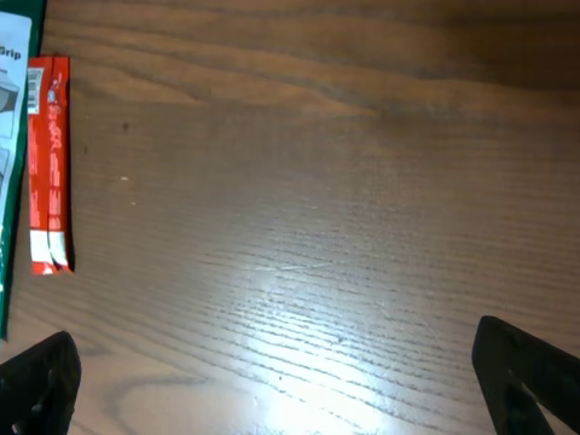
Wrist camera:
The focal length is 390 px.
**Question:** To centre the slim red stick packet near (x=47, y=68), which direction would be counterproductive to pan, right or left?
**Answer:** right

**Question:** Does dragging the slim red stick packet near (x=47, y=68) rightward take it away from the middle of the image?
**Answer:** no

